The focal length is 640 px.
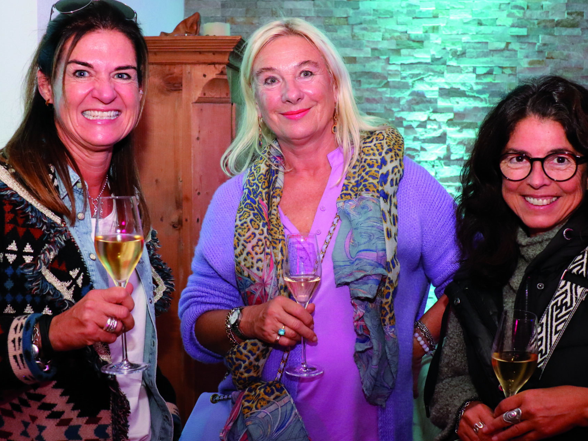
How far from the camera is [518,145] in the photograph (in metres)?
1.49

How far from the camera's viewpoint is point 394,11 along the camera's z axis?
14.9 ft

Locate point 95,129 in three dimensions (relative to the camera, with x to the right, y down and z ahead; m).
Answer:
(-0.45, -0.21, 1.46)

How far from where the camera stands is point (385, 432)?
1651 millimetres

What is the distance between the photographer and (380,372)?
161 cm

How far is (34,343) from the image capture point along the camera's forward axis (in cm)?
117

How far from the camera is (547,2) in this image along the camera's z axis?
14.7ft

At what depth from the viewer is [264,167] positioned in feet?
6.07

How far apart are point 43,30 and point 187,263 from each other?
1228 millimetres

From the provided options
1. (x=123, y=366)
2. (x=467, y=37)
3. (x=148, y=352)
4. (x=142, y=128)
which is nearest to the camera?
(x=123, y=366)

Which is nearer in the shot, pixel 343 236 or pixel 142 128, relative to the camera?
pixel 343 236

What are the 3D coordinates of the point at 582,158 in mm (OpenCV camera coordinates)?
(658, -142, 1442)

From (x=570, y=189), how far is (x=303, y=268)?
0.64m

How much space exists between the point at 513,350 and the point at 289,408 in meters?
0.62

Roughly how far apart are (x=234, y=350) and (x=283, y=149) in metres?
0.60

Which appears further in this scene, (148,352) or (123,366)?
(148,352)

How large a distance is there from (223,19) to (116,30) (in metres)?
3.35

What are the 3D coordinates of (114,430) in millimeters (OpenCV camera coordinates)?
(-386, 453, 1372)

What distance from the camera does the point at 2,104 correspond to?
2116mm

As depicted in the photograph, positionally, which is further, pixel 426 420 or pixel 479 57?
pixel 479 57

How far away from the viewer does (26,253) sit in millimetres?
1302

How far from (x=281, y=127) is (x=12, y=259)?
31.6 inches

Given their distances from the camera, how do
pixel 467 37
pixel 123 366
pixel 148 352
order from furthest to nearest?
pixel 467 37
pixel 148 352
pixel 123 366
